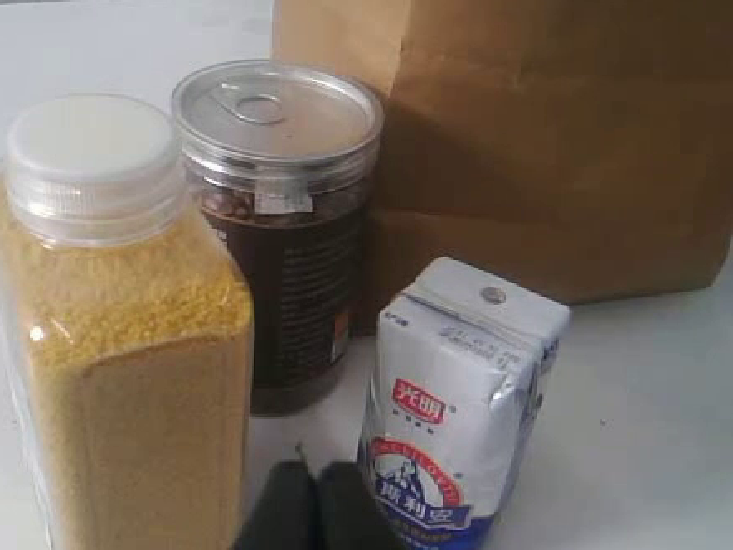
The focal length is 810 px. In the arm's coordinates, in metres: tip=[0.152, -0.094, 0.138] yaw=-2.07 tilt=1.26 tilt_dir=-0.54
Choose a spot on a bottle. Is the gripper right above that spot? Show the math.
Bottle: at (118, 358)
Spot straight below the gripper: below the image
Offset right in the image ~ -0.040 m
Offset up in the image ~ 0.056 m
Image right, in the arm's axes = (cos(yaw), sin(yaw)) = (cos(-2.07), sin(-2.07)) = (-0.479, -0.878)
Image up, in the arm's axes = (-sin(yaw), cos(yaw)) = (0.878, -0.479)
Move = offset right * image right + offset up * image up = -0.040 * (-0.479, -0.878) + 0.056 * (0.878, -0.479) = (0.068, 0.008) m
Target = tip + move = (0.152, -0.094) + (0.068, 0.008) = (0.220, -0.086) m
Length of the move = sqrt(0.068**2 + 0.008**2) = 0.068 m
Lined up (within 0.02 m)? 0.068 >= 0.02, so no
